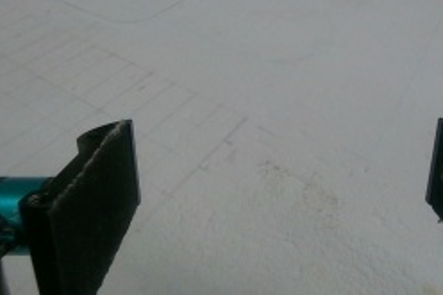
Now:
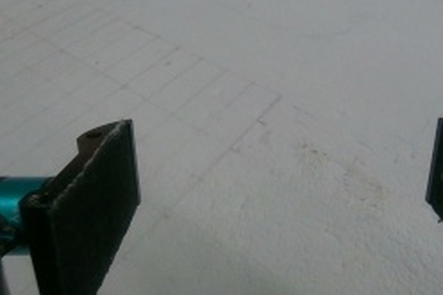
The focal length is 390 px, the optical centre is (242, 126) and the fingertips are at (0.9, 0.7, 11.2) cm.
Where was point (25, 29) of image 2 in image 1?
[4, 57]
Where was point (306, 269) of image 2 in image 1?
[267, 275]
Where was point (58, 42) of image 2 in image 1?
[35, 68]
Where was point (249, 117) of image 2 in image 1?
[216, 137]
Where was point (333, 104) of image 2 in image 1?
[294, 124]
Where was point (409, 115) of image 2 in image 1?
[364, 133]
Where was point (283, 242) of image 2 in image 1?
[246, 251]
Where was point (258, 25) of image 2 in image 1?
[226, 52]
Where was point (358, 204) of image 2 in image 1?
[315, 215]
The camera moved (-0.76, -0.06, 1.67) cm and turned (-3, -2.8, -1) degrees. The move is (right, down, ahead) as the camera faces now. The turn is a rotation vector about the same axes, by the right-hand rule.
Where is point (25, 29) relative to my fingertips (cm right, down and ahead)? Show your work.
In image 1: (4, 57)
Lens distortion: small
Corrected for the turn = (4, 57) rotated by (3, 2.8, 1) degrees = (28, 34)
Shift in y = 34 − 29 = 5 px, too small to triangulate
Depth ≈ 26.4 cm
Right of the camera = (x − centre x) × depth ÷ focal length = (25 − 242) × 26.4 ÷ 390 = -14.7 cm
Down from the camera = (y − centre y) × depth ÷ focal length = (29 − 126) × 26.4 ÷ 390 = -6.6 cm
From the fingertips = (right, down, depth) − fingertips = (-14.7, -6.6, 26.4) − (0.9, 0.7, 11.2) = (-15.6, -7.3, 15.2) cm
Between the fingers? no
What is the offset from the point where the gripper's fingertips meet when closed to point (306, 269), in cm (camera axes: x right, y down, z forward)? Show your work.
In image 1: (267, 275)
Lens distortion: small
Corrected for the turn = (267, 275) rotated by (3, 2.8, 1) degrees = (283, 253)
Shift in x = 283 − 306 = -23 px
Pixels from centre = 283 − 242 = 41 px
Depth = (focal length × move right − pixels from centre × move ahead) ÷ shift = (390 × (-0.76) − 41 × 1.67) ÷ (-23) = (-296.4 − 68.47) ÷ (-23) = -364.87 ÷ (-23) = 15.9 cm
Right of the camera = (x − centre x) × depth ÷ focal length = (306 − 242) × 15.9 ÷ 390 = 2.6 cm
Down from the camera = (y − centre y) × depth ÷ focal length = (269 − 126) × 15.9 ÷ 390 = 5.8 cm
From the fingertips = (right, down, depth) − fingertips = (2.6, 5.8, 15.9) − (0.9, 0.7, 11.2) = (1.7, 5.1, 4.7) cm
Between the fingers? no
